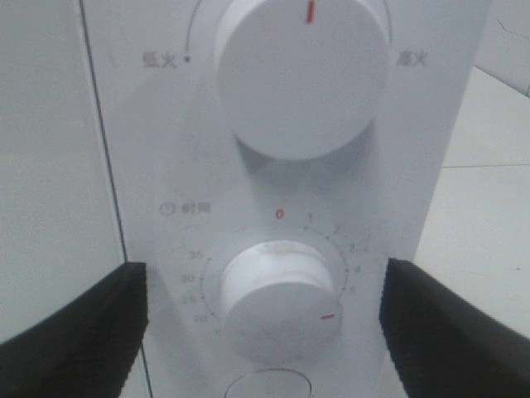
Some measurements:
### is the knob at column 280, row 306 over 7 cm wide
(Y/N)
N

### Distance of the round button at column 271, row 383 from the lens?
16.8 cm

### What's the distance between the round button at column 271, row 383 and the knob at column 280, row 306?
6.3 cm

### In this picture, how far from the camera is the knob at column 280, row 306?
12.3 cm

